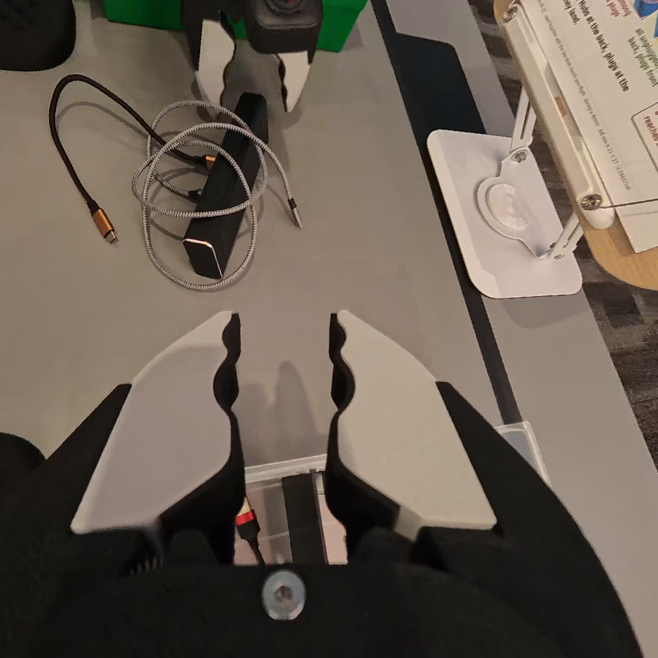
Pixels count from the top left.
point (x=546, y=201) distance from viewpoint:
50.7 centimetres.
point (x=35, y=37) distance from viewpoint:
30.3 centimetres.
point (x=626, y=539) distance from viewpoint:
38.7 centimetres.
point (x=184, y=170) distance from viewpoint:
33.7 centimetres.
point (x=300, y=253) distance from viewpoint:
35.5 centimetres.
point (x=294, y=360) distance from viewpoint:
31.8 centimetres.
